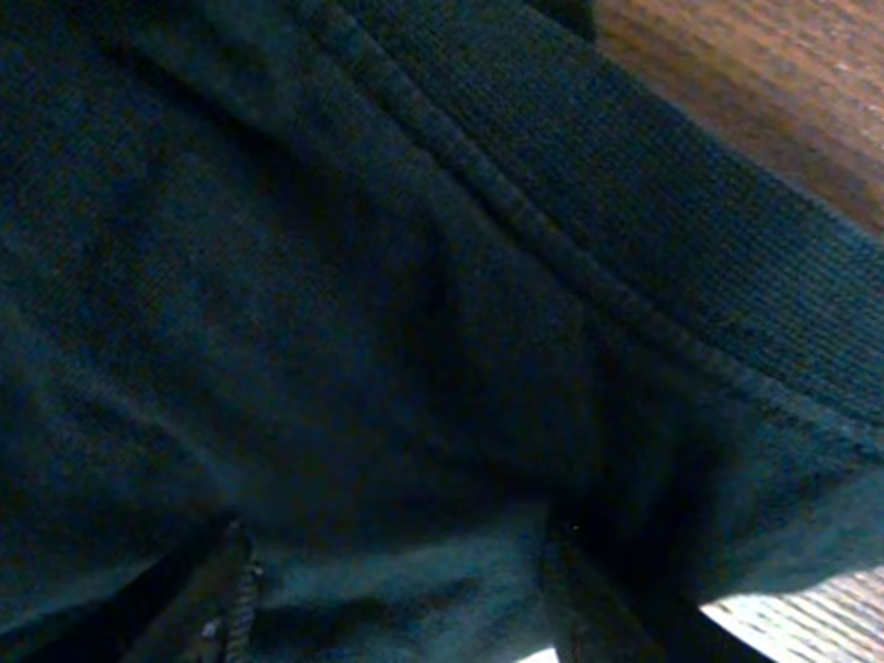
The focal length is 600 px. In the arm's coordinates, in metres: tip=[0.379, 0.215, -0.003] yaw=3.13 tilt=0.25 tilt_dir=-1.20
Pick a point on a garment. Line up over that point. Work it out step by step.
Garment: pixel (306, 266)
Where the gripper would land: (397, 543)
Offset right in the image ≈ -0.015 m
Offset up in the image ≈ 0.045 m
Image right, in the arm's axes = (cos(yaw), sin(yaw)) = (cos(3.13), sin(3.13)) = (-1.000, 0.012)
Image up, in the arm's axes = (-sin(yaw), cos(yaw)) = (-0.012, -1.000)
Move = offset right * image right + offset up * image up = -0.015 * (-1.000, 0.012) + 0.045 * (-0.012, -1.000) = (0.014, -0.045) m
Target = tip + move = (0.379, 0.215) + (0.014, -0.045) = (0.393, 0.170) m
Distance to move = sqrt(0.014^2 + (-0.045)^2) = 0.047 m
Lined up to begin with (within 0.02 m)? 0.047 >= 0.02, so no
